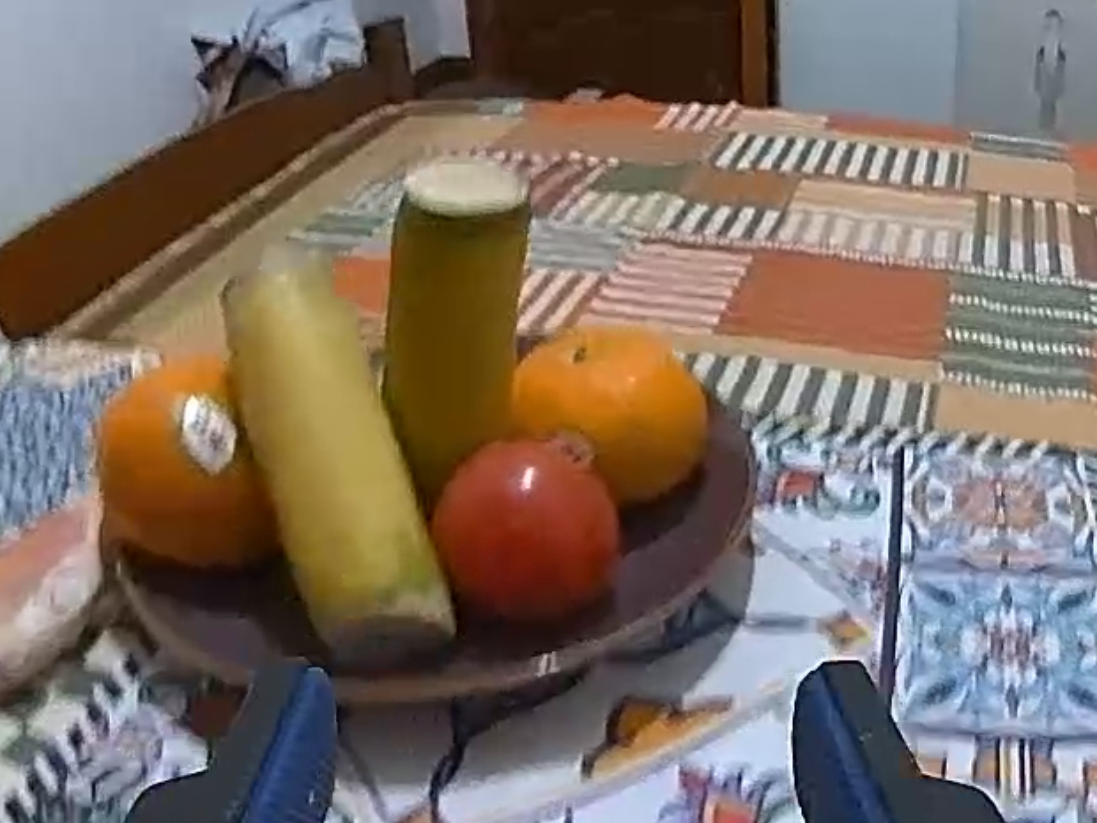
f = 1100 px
Prompt: Suppose a toy car drives from the fruit plate located at (209, 620) straight to the photo's left side. Does it have to cross the middle of the photo?
Response: No.

Prompt: Hit the fruit plate located at (209, 620) from its left side, as seen in the image: would it move toward the picture's middle?
Response: Yes.

